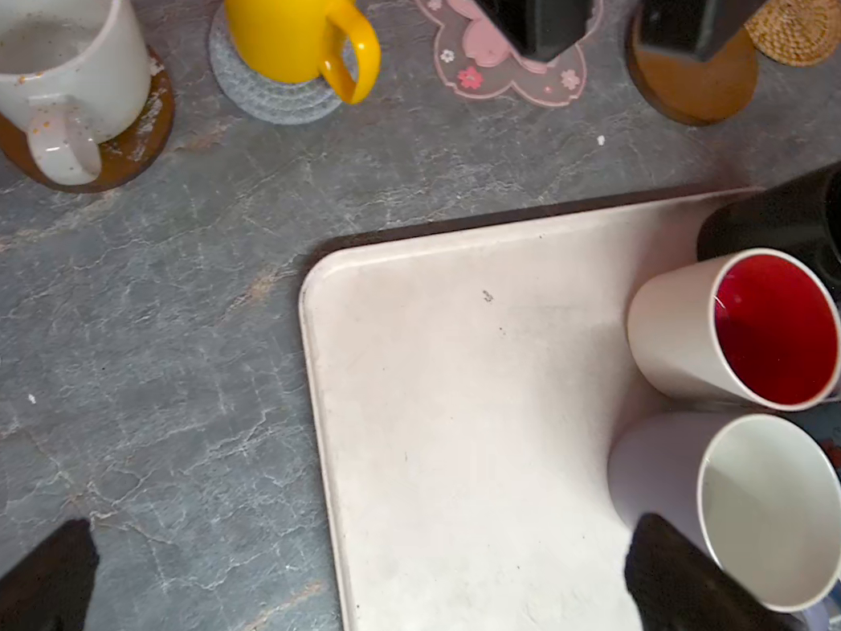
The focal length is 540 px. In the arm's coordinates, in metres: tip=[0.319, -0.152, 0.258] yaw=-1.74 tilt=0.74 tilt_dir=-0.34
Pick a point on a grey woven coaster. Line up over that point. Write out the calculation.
Grey woven coaster: at (279, 104)
Going straight down, the gripper lands at: (298, 438)
Gap right in the image ≈ -0.019 m
Gap up in the image ≈ 0.204 m
Image right, in the arm's axes = (cos(yaw), sin(yaw)) = (cos(-1.74), sin(-1.74)) = (-0.168, -0.986)
Image up, in the arm's axes = (-sin(yaw), cos(yaw)) = (0.986, -0.168)
Move = gap right × image right + gap up × image up = -0.019 × (-0.168, -0.986) + 0.204 × (0.986, -0.168) = (0.204, -0.016) m
New position = tip + move = (0.319, -0.152) + (0.204, -0.016) = (0.523, -0.168) m
Distance to move = √(0.204² + (-0.016)²) = 0.205 m
Lined up before the move (within 0.02 m)? 0.205 ≥ 0.02, so no
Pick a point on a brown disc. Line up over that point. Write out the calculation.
Brown disc: at (696, 93)
Going straight down, the gripper lands at: (298, 438)
Gap right in the image ≈ 0.302 m
Gap up in the image ≈ 0.234 m
Image right, in the arm's axes = (cos(yaw), sin(yaw)) = (cos(-1.74), sin(-1.74)) = (-0.168, -0.986)
Image up, in the arm's axes = (-sin(yaw), cos(yaw)) = (0.986, -0.168)
Move = gap right × image right + gap up × image up = 0.302 × (-0.168, -0.986) + 0.234 × (0.986, -0.168) = (0.180, -0.337) m
New position = tip + move = (0.319, -0.152) + (0.180, -0.337) = (0.499, -0.489) m
Distance to move = √(0.180² + (-0.337)²) = 0.382 m
Lined up before the move (within 0.02 m)? 0.382 ≥ 0.02, so no
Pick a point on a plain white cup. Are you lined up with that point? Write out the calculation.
Plain white cup: at (22, 3)
Going straight down, the gripper lands at: (298, 438)
Gap right in the image ≈ -0.167 m
Gap up in the image ≈ 0.229 m
Image right, in the arm's axes = (cos(yaw), sin(yaw)) = (cos(-1.74), sin(-1.74)) = (-0.168, -0.986)
Image up, in the arm's axes = (-sin(yaw), cos(yaw)) = (0.986, -0.168)
Move = gap right × image right + gap up × image up = -0.167 × (-0.168, -0.986) + 0.229 × (0.986, -0.168) = (0.254, 0.126) m
New position = tip + move = (0.319, -0.152) + (0.254, 0.126) = (0.573, -0.026) m
Distance to move = √(0.254² + 0.126²) = 0.284 m
Lined up (within 0.02 m)? 0.284 ≥ 0.02, so no
